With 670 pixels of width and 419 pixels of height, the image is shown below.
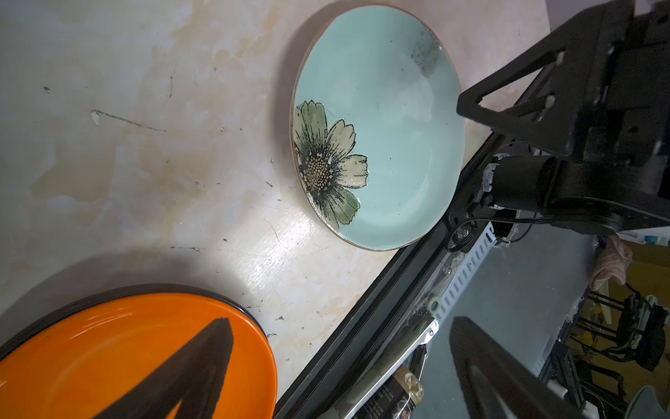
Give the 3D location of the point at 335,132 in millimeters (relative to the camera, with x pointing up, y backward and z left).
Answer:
(56, -206, 2)

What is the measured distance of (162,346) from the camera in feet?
0.48

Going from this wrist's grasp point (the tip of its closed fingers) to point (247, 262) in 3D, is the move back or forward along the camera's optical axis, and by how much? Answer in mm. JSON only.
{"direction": "forward", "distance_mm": 89}

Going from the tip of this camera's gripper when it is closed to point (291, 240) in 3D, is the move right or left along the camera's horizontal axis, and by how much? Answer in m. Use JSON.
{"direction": "left", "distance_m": 0.038}

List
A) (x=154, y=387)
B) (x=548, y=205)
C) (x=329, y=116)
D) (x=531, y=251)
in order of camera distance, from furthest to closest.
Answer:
1. (x=531, y=251)
2. (x=548, y=205)
3. (x=329, y=116)
4. (x=154, y=387)

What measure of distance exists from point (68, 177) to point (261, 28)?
0.15 meters

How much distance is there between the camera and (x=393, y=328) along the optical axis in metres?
0.27

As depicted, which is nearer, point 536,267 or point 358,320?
point 358,320

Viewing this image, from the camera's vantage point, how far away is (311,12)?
184mm

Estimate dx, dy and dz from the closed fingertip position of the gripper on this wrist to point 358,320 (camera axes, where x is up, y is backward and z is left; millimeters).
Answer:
(-64, -148, -22)

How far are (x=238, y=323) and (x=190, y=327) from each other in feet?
0.09

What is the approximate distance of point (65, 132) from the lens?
12.8 cm

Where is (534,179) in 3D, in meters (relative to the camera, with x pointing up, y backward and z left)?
(0.021, -0.249, -0.209)

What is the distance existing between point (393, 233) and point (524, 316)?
0.37m

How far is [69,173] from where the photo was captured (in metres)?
0.13

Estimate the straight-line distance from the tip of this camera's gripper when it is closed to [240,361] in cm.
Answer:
11.6

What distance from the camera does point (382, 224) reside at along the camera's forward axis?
24.2cm

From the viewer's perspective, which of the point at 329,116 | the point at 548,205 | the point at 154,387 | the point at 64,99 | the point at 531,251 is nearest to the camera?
the point at 154,387

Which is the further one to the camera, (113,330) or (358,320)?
(358,320)

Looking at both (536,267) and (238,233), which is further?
(536,267)

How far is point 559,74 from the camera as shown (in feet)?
0.43

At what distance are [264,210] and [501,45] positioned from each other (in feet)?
1.18

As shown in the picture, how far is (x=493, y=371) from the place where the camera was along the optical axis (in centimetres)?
7.1

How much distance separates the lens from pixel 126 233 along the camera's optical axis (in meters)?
0.14

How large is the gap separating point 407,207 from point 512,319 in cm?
31.9

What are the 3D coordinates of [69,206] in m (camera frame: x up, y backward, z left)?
(-0.003, -0.132, 0.151)

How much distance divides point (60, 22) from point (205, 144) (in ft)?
0.27
